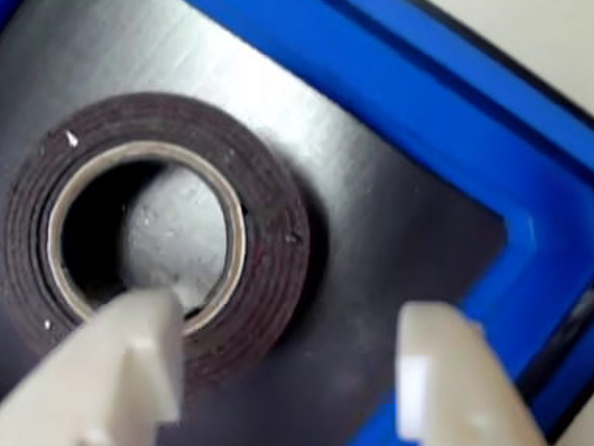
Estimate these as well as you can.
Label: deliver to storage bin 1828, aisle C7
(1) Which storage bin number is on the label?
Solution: The label gives storage bin 1828.
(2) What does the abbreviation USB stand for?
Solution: Universal Serial Bus
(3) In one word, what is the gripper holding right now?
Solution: Nothing
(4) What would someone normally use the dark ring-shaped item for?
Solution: It looks like a roll of tape, which is normally used for sticking, wrapping or insulating things.
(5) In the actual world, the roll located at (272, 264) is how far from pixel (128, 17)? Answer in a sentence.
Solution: My estimate is 11.3 centimetres.
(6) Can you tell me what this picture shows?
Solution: A dark roll of tape lies on a dark surface with a raised blue border, with two pale gripper fingers in the foreground.
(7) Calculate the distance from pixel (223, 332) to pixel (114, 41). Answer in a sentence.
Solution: It comes to 12.0 centimetres.
